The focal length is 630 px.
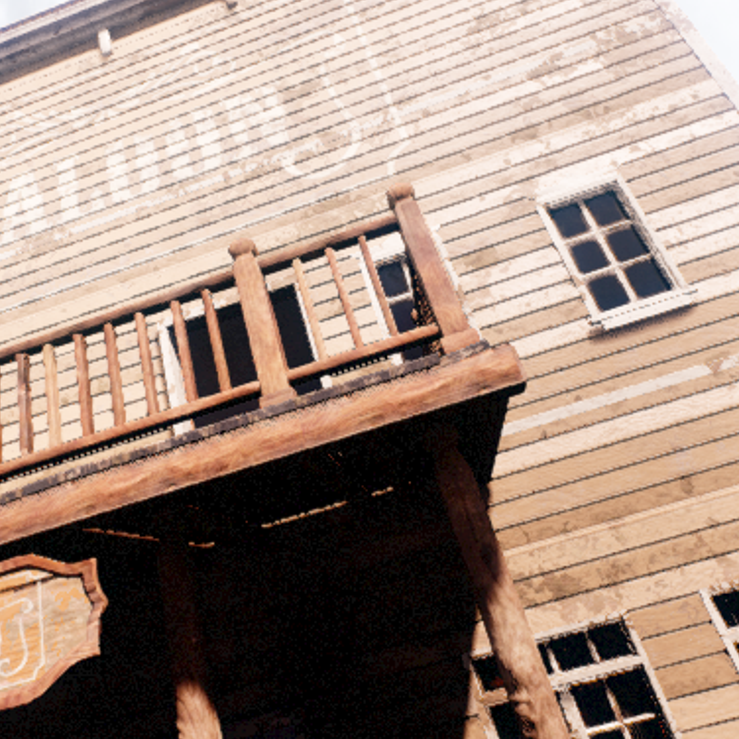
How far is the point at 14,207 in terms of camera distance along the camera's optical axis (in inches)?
312

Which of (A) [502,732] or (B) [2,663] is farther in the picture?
(A) [502,732]

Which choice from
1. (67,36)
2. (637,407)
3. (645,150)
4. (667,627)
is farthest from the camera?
(67,36)

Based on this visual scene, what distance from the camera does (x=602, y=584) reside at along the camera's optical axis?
19.1 ft

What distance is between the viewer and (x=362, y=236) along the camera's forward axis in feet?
11.7

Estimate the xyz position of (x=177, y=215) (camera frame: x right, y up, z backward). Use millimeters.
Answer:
(-2409, 1952, -7506)

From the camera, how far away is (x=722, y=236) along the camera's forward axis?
21.5 feet

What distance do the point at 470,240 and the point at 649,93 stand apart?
106 inches

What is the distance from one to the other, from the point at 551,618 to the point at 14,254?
24.1ft

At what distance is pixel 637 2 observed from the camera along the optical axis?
7.55m

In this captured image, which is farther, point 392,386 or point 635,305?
point 635,305

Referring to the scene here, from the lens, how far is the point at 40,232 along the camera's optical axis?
7.73 meters

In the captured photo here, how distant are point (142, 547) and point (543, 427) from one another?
3732 millimetres

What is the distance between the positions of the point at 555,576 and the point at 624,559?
59cm

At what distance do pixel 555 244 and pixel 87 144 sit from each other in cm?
625

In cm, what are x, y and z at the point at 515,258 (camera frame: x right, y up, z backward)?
(153, 122, -678)

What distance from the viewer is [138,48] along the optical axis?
334 inches

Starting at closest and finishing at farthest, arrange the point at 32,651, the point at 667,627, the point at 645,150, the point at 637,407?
the point at 32,651
the point at 667,627
the point at 637,407
the point at 645,150

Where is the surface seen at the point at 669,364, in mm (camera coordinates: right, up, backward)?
(2775, 96, -6274)

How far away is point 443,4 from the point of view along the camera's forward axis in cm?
794

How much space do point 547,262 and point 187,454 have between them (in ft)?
15.6

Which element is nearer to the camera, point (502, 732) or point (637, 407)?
point (502, 732)

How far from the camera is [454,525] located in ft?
11.4
